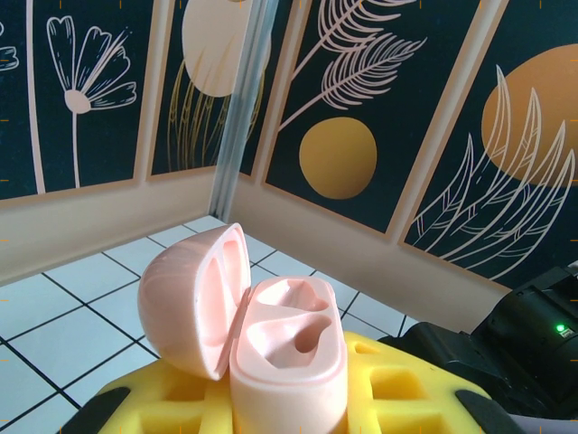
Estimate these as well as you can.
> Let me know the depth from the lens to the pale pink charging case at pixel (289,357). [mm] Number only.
69
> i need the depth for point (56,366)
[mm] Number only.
400
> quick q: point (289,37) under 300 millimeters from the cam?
no
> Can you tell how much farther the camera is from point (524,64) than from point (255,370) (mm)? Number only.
536
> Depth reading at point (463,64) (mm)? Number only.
632
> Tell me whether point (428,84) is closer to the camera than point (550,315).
no
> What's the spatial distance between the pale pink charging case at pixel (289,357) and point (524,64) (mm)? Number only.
719
